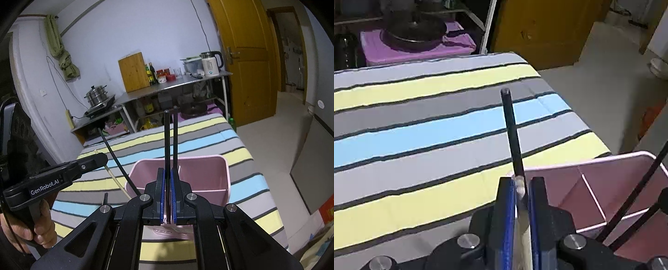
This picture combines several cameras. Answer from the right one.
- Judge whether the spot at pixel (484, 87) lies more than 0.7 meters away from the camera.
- No
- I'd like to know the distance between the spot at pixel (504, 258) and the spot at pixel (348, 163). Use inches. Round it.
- Roughly 12 inches
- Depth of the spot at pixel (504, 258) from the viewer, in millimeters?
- Roughly 78 millimeters
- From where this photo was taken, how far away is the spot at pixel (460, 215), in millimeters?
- Roughly 303 millimeters
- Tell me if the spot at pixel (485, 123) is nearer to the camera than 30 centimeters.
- No
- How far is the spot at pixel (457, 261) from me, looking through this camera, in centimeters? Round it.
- Roughly 7 centimeters
